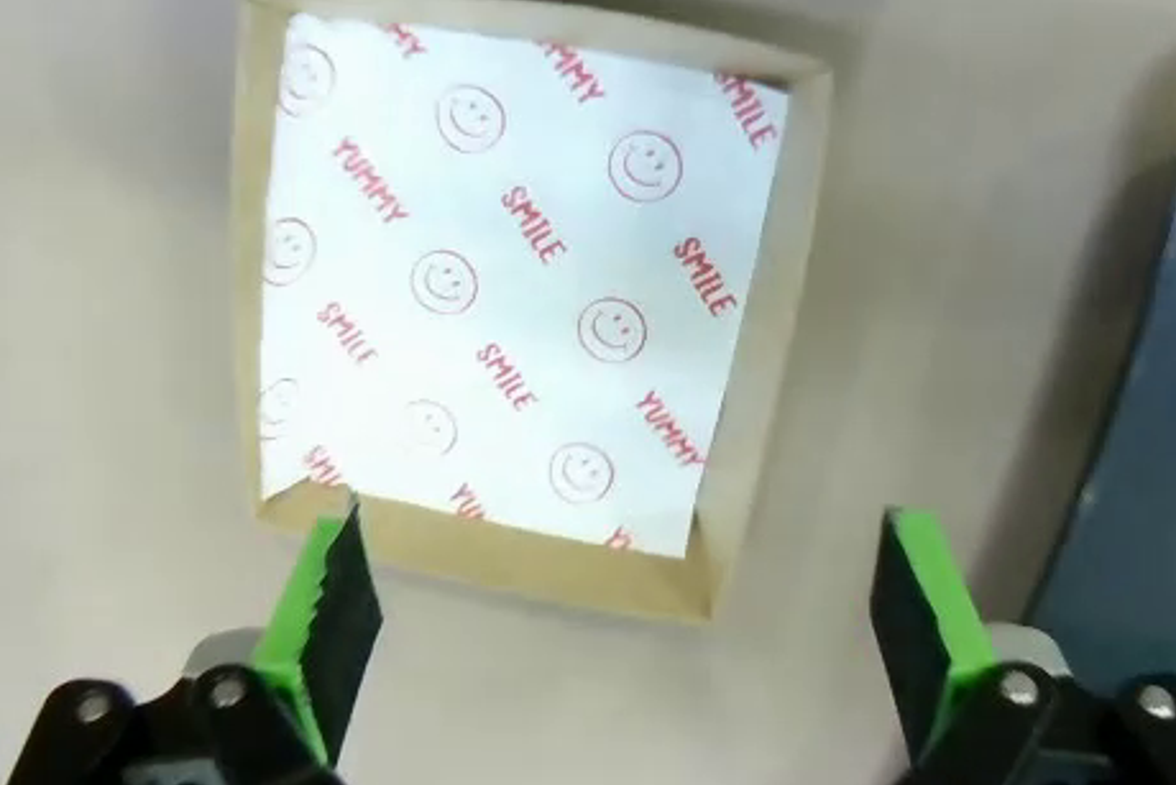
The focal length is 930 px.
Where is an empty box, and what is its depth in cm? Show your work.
Position in the image: (504, 561)
Opposite edges: (237, 252), (790, 339)
Apparent size = sqrt((790 - 237)^2 + (339 - 252)^2) = 560 px
True size ≈ 14.1 cm
Depth = focal length * true size / apparent size = 930 * 14.1 / 560 = 23.4 cm
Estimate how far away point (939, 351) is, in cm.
22.7
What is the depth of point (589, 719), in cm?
28.1
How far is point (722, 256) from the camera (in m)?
0.223
